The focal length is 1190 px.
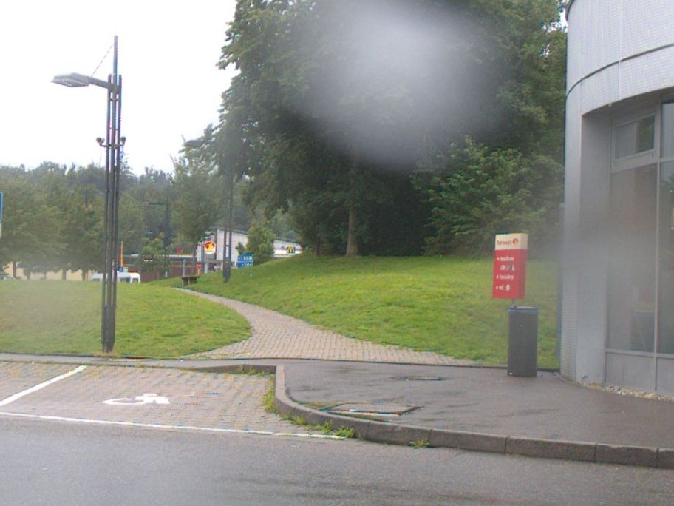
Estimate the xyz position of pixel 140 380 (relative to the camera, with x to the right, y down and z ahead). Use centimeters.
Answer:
(-299, 186, 1801)

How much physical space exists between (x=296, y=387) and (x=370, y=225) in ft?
116

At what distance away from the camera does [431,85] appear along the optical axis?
139 ft

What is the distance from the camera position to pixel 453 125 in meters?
44.8

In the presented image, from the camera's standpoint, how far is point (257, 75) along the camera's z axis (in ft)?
144

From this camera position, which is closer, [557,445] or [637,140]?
[557,445]

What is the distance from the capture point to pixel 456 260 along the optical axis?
41.2 meters

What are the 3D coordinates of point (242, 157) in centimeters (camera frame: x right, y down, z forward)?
(-364, -352, 4599)

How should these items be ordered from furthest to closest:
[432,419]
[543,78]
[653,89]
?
[543,78], [653,89], [432,419]

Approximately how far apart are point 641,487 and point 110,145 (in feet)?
51.2

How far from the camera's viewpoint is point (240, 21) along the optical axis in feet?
144

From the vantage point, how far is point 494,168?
139ft

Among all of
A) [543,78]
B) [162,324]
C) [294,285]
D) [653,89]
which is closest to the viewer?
[653,89]

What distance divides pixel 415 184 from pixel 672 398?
28.5 metres

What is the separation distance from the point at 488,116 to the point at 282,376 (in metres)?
29.3

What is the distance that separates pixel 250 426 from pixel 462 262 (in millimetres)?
27015

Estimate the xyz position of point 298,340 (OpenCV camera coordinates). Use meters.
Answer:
(-0.75, 1.66, 23.75)

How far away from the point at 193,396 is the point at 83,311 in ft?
39.6

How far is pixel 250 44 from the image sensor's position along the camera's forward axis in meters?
43.1

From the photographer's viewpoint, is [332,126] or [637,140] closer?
[637,140]

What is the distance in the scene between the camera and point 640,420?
39.7 feet

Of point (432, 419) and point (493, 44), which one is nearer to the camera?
point (432, 419)

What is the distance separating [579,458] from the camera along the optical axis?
1057 cm
